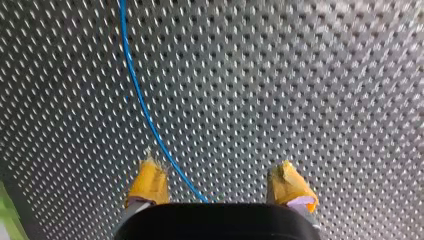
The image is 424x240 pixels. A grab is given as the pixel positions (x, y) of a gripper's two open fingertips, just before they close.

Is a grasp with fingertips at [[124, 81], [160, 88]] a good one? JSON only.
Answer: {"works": true}

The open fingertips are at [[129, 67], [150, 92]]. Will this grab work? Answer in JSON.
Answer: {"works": false, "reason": "too_narrow"}

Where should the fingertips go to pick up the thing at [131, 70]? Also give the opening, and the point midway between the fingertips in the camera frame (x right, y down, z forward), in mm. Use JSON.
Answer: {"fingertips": [[124, 79], [155, 80]], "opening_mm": 39, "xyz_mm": [-91, -60, 378]}

